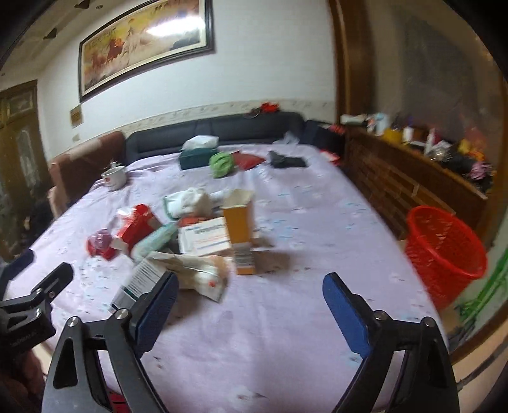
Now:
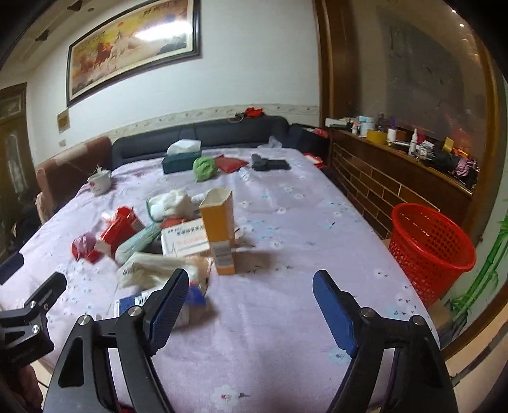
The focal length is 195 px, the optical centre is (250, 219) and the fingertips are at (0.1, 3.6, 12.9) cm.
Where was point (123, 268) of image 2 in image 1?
[139, 266]
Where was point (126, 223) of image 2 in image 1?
[143, 221]
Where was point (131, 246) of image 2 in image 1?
[148, 244]
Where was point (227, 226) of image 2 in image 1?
[248, 227]
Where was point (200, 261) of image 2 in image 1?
[219, 261]
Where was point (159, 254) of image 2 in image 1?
[177, 253]
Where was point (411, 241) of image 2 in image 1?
[426, 245]
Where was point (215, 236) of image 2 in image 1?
[236, 237]
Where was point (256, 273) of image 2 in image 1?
[275, 273]
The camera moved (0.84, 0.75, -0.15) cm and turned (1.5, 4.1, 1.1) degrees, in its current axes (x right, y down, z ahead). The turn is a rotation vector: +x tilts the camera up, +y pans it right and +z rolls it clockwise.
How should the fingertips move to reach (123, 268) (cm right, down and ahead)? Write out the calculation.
Match in image 1: (139, 266)
Lens distortion: too large to triangulate
Depth by eye ≈ 20.3 cm
Right of the camera ≈ -16.1 cm
Down from the camera ≈ 6.2 cm
From the fingertips = (right, down, depth) − fingertips = (-16.1, 6.2, 20.3) − (0.1, 3.6, 12.9) = (-16.2, 2.6, 7.4) cm
Would closing now pinch that exact spot? no
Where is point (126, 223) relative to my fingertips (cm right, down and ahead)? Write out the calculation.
Match in image 1: (143, 221)
Lens distortion: too large to triangulate
Depth by eye ≈ 26.3 cm
Right of the camera ≈ -19.6 cm
Down from the camera ≈ 0.6 cm
From the fingertips = (right, down, depth) − fingertips = (-19.6, 0.6, 26.3) − (0.1, 3.6, 12.9) = (-19.7, -3.0, 13.4) cm
Would closing now pinch that exact spot? no
